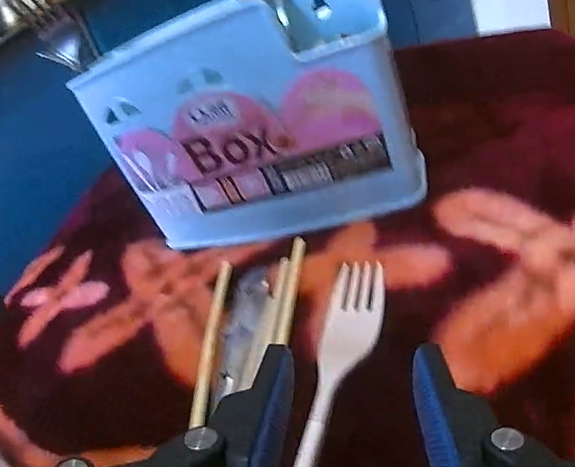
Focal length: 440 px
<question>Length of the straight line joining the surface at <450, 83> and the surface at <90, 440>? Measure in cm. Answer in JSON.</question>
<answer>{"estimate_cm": 38.3}</answer>
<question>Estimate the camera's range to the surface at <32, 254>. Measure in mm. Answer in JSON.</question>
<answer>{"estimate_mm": 658}</answer>
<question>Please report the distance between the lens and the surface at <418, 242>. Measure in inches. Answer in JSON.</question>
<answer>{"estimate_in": 8.8}</answer>
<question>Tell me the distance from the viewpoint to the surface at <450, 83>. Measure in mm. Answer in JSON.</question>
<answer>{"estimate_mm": 358}</answer>
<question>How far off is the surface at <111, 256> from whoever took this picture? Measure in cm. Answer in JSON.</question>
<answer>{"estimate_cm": 33.9}</answer>
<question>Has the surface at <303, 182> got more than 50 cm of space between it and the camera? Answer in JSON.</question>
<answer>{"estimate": false}</answer>
